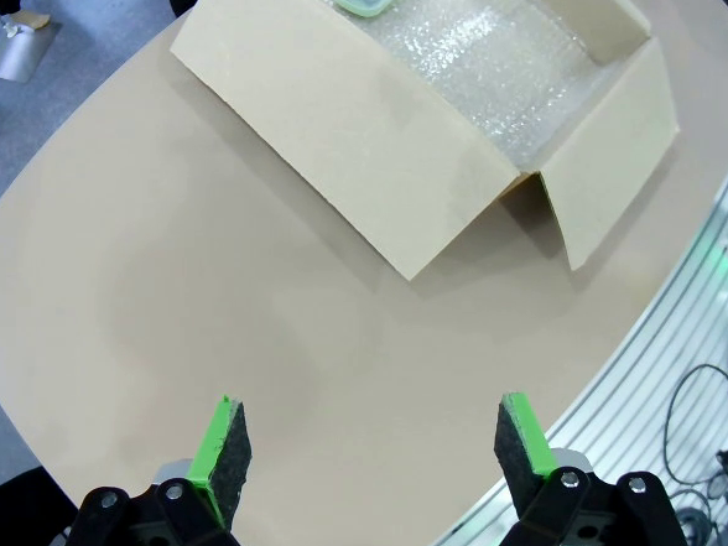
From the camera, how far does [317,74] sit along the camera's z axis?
0.35 metres

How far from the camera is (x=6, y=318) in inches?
15.04

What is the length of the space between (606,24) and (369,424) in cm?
48.3

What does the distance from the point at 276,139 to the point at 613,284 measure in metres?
0.36

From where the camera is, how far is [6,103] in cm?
140.4

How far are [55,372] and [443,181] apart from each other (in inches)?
16.58

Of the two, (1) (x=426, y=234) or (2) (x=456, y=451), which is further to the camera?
(2) (x=456, y=451)

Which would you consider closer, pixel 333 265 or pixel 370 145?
pixel 370 145

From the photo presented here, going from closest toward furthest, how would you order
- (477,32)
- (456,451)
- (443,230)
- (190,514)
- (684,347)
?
(190,514) < (443,230) < (456,451) < (477,32) < (684,347)

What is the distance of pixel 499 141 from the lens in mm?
410

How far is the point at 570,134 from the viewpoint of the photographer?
315 millimetres

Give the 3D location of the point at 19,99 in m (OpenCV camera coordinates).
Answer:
(-1.468, -0.757, 1.411)

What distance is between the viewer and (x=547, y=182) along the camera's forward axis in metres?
0.32

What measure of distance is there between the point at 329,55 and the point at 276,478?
378 mm

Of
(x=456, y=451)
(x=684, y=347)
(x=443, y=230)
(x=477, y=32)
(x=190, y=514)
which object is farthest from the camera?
(x=684, y=347)

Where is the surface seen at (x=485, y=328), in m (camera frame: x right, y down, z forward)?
(0.114, 0.052, 0.407)

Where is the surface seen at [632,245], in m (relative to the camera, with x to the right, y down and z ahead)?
(0.288, -0.031, 0.424)

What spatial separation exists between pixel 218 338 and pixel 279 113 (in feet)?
0.69

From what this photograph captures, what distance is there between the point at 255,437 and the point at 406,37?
0.42 metres

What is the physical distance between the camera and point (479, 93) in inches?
16.52

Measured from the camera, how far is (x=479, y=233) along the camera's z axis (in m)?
0.42

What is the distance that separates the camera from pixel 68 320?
38.7 cm

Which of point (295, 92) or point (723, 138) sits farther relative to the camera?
point (723, 138)
